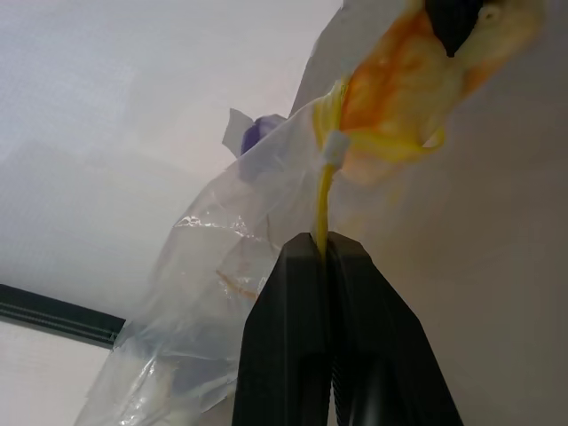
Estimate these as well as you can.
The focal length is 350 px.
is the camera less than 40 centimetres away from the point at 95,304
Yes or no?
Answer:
no
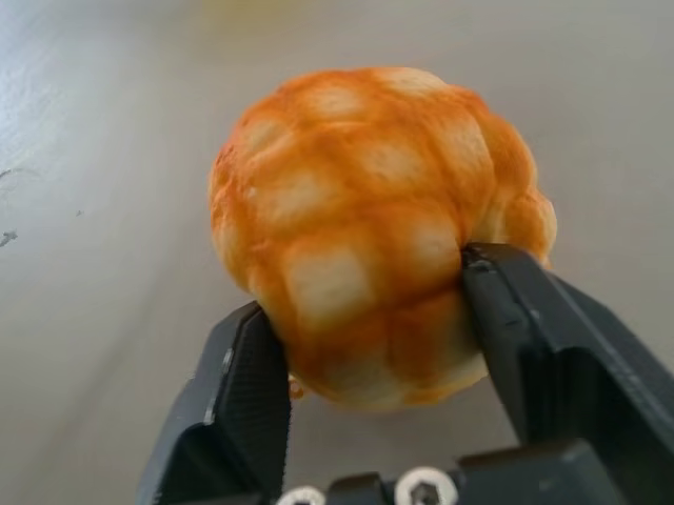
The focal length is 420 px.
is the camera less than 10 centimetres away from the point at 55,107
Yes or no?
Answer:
no
